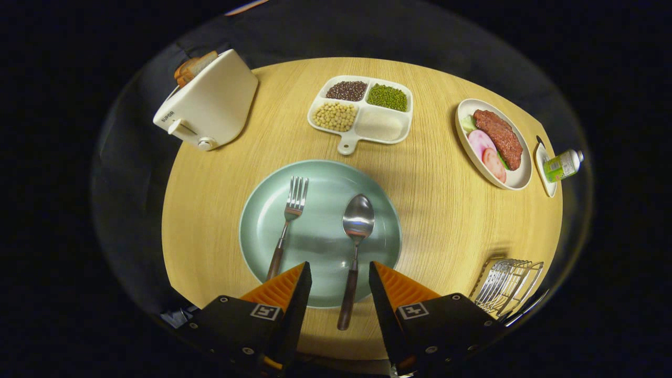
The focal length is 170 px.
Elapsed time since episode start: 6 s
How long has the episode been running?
The episode has been running for 6 s.
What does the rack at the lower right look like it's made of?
Shiny metal wire
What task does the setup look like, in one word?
Tablesetting
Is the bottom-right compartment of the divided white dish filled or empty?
The bottom-right compartment is empty.
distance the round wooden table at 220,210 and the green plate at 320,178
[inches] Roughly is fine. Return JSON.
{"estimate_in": 8}
